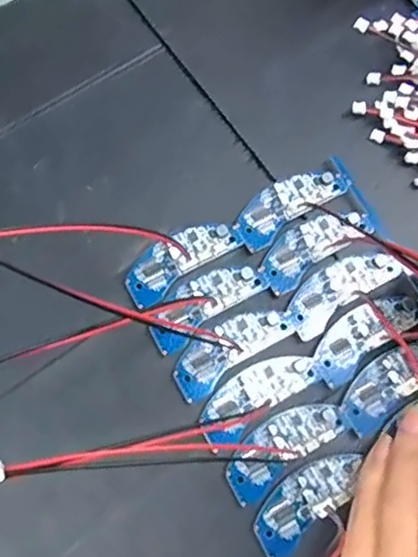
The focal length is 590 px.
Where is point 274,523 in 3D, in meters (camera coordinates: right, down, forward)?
(0.030, 0.112, 0.277)

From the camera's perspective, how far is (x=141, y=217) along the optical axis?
1.035 feet

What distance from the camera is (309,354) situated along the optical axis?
0.982 ft

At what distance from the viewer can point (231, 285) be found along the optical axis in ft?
1.00

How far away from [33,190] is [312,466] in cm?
20.1

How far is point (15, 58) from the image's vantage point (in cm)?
33.8

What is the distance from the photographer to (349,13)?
366mm

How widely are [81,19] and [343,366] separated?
25.2 centimetres

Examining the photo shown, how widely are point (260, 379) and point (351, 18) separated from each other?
23.3cm

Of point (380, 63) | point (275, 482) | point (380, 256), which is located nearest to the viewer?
point (275, 482)

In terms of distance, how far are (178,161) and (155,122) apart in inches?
1.12

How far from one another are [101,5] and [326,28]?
141mm

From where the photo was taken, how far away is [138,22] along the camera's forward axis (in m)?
0.35

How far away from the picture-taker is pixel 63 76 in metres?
0.34

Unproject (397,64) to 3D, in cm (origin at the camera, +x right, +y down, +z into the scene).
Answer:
(11.1, -12.6, 34.7)

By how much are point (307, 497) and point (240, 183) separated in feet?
0.53

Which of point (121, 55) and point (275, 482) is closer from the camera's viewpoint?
point (275, 482)

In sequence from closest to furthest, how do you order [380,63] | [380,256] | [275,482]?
[275,482]
[380,256]
[380,63]

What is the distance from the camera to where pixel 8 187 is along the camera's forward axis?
314mm

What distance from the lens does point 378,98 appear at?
1.122ft

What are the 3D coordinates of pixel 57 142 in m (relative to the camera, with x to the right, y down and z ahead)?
(-0.085, -0.076, 0.326)

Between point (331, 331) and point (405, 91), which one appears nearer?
point (331, 331)

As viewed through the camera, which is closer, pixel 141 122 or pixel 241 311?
pixel 241 311
